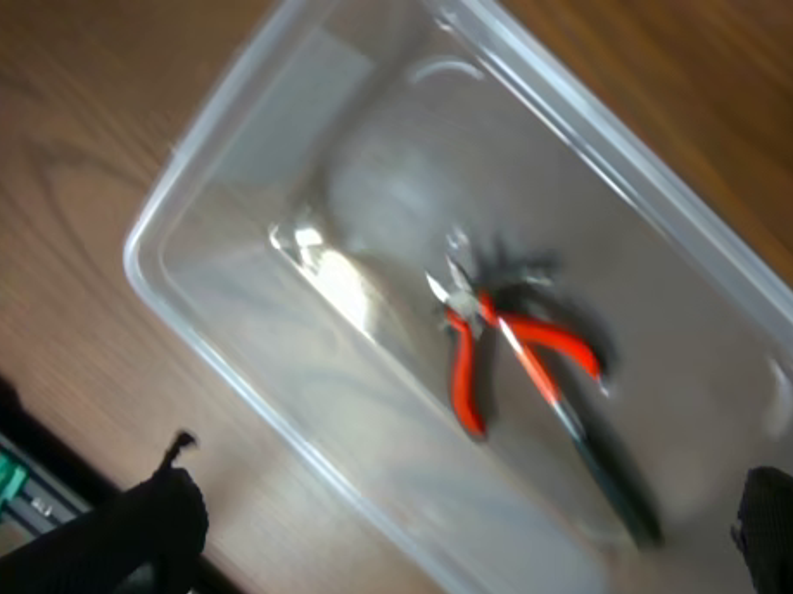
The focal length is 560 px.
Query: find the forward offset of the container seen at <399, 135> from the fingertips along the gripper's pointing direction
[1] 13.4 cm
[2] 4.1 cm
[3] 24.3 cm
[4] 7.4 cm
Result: 3
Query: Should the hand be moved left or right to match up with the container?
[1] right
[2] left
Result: 2
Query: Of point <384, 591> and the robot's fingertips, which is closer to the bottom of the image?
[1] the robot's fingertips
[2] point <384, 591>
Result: 2
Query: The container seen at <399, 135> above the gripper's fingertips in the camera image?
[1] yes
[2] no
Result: 1
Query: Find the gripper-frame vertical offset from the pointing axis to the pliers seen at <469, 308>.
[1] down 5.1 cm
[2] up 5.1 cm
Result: 1
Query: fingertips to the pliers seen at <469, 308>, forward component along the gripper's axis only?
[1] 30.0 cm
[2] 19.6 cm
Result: 2
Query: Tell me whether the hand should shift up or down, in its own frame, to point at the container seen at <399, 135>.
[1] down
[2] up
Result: 2
